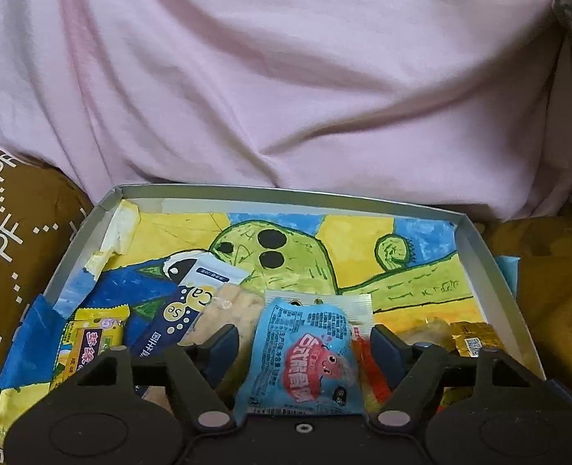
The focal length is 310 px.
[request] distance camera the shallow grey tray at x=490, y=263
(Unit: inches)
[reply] about 8.8 in
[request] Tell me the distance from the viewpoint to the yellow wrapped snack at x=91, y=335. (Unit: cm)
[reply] about 16.8 cm
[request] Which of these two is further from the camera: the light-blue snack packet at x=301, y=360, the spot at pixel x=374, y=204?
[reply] the spot at pixel x=374, y=204
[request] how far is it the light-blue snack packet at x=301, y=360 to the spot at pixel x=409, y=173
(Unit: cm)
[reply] about 20.1 cm
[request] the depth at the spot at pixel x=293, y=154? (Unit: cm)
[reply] about 26.6 cm
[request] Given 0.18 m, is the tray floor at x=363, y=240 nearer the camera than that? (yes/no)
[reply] no
